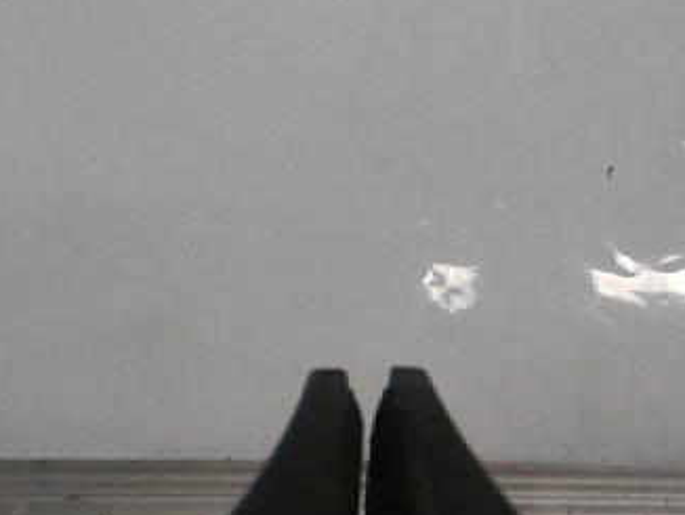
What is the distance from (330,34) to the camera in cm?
25.6

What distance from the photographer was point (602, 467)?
0.834 ft

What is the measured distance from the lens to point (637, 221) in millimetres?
252

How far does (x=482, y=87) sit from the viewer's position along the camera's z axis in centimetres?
25.4

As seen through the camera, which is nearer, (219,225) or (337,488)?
(337,488)

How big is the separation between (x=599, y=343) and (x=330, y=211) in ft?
0.239

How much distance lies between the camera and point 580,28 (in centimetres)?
25.2

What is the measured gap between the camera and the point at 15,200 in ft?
0.852

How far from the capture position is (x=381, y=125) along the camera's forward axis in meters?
0.255

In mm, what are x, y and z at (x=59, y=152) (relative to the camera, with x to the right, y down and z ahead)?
(-70, -26, 259)

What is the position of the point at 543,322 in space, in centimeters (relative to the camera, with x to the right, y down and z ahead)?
(4.9, 1.6, 25.4)

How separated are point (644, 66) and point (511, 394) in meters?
0.087

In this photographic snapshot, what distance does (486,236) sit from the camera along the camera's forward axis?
25.4cm

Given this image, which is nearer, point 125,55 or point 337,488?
point 337,488

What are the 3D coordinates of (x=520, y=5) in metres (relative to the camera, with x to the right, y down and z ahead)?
(0.044, -0.063, 0.253)

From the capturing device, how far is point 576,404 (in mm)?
254

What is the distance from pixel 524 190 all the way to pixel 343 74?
0.053 m

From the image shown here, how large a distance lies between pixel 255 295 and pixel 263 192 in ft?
0.083

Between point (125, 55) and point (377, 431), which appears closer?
point (377, 431)

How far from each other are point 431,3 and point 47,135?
0.334 ft
